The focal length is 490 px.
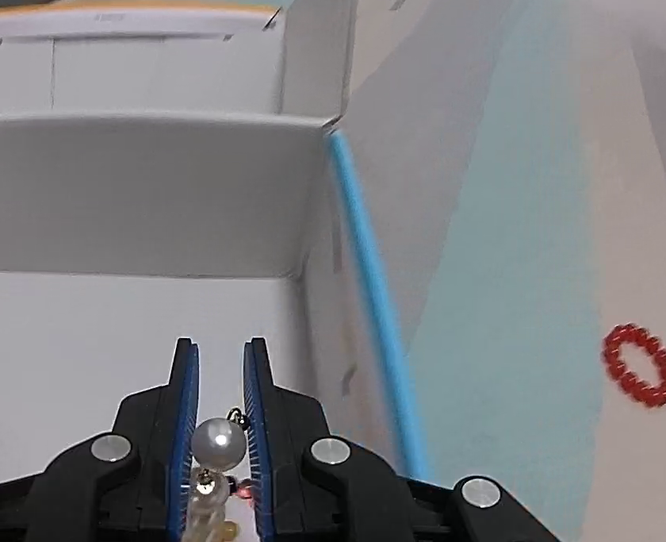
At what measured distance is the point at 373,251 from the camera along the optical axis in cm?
18.9

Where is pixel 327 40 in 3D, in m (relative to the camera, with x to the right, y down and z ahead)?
(0.001, -0.134, 0.265)

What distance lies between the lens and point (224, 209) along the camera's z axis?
0.871 ft

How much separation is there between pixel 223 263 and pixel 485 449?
0.644 feet

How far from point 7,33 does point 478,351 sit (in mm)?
493

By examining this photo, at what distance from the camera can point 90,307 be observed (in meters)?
0.27

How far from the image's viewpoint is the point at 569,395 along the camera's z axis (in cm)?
29.8

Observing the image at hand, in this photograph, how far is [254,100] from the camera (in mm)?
436

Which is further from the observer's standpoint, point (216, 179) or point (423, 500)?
point (216, 179)

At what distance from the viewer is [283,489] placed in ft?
0.24

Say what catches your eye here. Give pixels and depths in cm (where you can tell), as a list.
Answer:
- pearl drop earring [217,441]: 10.6 cm
- red bead bracelet [639,363]
- striped bed [514,132]: 53.8 cm

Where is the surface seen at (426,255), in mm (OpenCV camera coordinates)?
(71, -11, 361)

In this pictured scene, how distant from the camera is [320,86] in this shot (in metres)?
0.28

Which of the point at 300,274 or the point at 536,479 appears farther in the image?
the point at 300,274

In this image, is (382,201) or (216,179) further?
(382,201)

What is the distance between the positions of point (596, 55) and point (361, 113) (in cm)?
62.8

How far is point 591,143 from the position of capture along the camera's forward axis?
0.57 metres

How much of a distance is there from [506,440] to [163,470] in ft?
0.82
